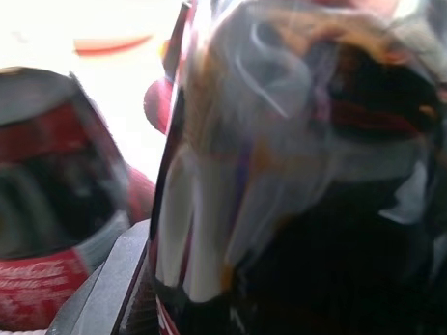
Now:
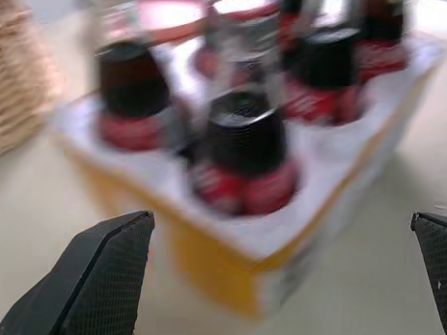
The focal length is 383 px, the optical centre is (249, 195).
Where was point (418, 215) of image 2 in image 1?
on the gripper
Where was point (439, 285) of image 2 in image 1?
on the gripper
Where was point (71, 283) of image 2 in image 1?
on the gripper
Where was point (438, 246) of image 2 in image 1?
on the gripper
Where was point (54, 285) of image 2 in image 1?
on the gripper
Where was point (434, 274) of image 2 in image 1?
on the gripper
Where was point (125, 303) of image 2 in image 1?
on the gripper
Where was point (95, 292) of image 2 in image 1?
on the gripper
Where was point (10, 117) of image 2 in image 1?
out of view
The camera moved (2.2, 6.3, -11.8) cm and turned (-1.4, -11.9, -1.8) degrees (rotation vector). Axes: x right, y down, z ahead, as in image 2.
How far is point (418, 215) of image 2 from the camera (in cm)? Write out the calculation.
Match in image 1: it moves with the camera, so can't triangulate
Depth: about 10.6 cm
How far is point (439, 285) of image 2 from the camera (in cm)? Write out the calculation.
Match in image 1: it moves with the camera, so can't triangulate
Depth: about 9.1 cm
